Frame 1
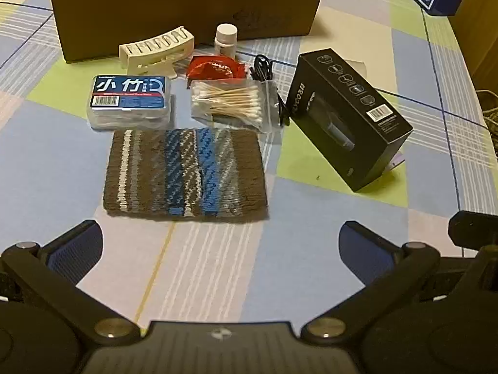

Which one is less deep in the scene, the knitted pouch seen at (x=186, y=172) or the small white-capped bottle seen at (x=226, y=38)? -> The knitted pouch.
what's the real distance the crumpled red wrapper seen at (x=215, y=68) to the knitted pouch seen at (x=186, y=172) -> About 14.3 cm.
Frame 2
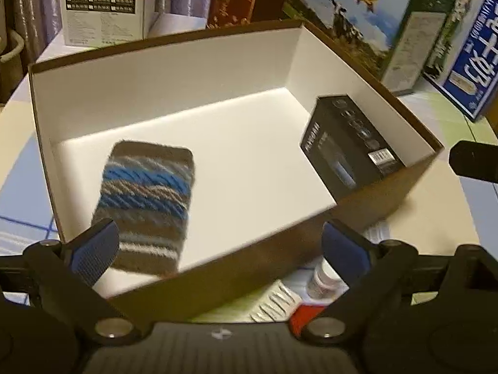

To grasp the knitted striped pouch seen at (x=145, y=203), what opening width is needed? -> About 9.1 cm.
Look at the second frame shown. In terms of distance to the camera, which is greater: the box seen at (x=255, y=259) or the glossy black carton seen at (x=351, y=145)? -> The glossy black carton.
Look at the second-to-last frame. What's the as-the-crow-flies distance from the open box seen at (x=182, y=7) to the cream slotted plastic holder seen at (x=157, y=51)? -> About 6.7 cm.
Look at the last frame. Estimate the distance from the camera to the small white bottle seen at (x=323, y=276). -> About 29.6 cm.
